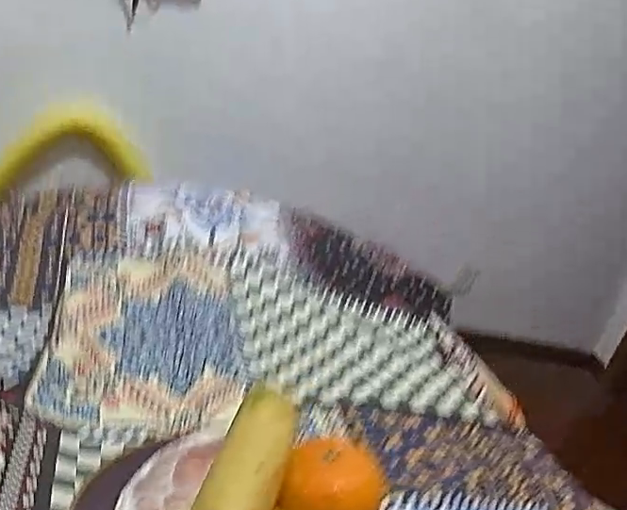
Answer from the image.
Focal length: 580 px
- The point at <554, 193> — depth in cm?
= 188
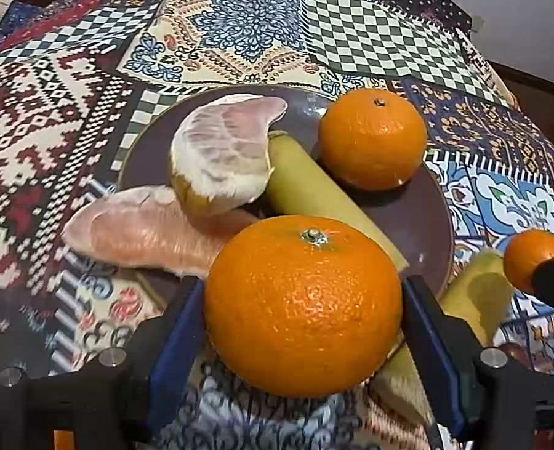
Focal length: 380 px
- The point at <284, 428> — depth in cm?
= 15
